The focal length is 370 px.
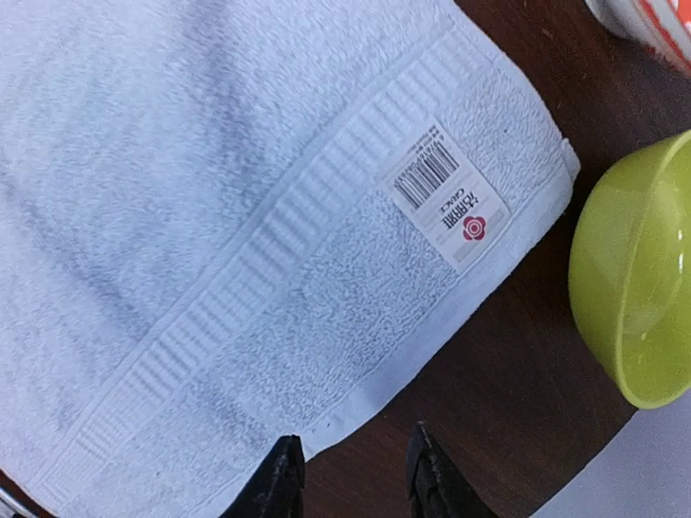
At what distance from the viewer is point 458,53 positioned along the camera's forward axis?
0.375 ft

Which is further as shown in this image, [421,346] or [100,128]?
[421,346]

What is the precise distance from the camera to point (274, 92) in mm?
109

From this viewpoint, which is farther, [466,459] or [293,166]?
[466,459]

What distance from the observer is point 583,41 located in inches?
4.74

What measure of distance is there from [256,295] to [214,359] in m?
0.03

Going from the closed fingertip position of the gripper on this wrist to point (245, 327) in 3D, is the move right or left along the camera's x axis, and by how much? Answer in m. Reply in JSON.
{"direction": "left", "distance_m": 0.039}

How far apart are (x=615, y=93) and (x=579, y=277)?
9.5 centimetres

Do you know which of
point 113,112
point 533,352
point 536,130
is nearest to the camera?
point 113,112

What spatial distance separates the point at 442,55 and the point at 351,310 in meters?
0.10

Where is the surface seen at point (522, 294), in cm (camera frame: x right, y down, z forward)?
(7.1, 1.5, 14.0)

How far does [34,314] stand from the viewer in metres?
0.11

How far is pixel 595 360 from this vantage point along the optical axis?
0.16 m

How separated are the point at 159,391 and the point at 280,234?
0.08m

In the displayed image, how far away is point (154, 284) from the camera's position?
11.5cm

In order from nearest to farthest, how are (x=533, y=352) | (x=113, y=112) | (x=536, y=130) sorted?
(x=113, y=112) → (x=536, y=130) → (x=533, y=352)

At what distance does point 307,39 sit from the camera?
0.348 ft

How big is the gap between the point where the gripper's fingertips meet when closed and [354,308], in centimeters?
5.1

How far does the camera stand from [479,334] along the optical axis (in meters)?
0.14

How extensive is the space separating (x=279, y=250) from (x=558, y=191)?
110mm

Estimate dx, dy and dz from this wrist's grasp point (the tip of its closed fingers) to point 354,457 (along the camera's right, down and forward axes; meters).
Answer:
(0.000, 0.034, 0.054)

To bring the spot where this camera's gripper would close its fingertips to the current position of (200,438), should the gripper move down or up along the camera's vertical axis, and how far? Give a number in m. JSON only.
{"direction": "down", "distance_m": 0.022}

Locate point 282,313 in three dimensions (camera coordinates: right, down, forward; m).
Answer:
(-0.024, 0.020, 0.125)

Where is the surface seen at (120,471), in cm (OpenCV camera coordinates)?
(-11.2, 10.4, 13.2)

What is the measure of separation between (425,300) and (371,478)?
0.302 ft

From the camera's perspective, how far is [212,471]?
13.7 cm

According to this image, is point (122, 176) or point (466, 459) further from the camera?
point (466, 459)
